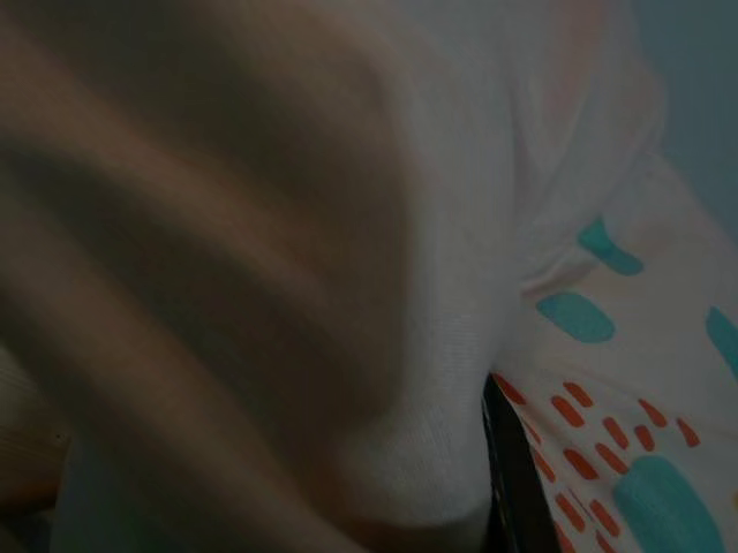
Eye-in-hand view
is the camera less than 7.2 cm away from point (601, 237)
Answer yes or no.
no

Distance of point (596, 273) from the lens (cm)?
12.6 cm

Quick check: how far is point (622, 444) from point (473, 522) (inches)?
2.6 in

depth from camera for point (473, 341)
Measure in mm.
62 mm

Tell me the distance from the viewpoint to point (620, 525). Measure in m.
0.099 m

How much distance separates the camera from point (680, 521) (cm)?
10.1 cm

